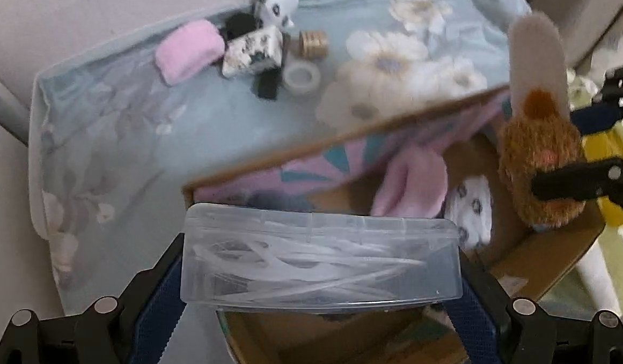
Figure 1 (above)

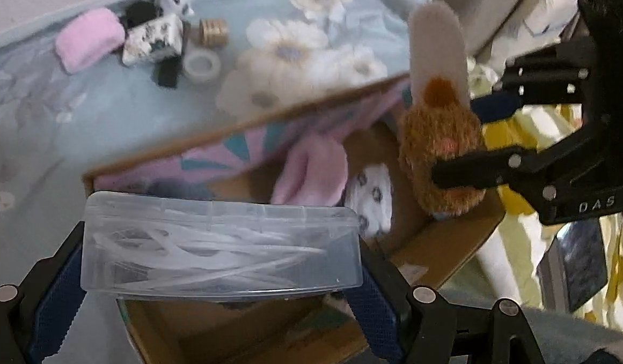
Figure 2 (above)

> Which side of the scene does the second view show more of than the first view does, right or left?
right
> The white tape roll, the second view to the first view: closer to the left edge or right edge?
right edge
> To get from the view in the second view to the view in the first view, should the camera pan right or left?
left
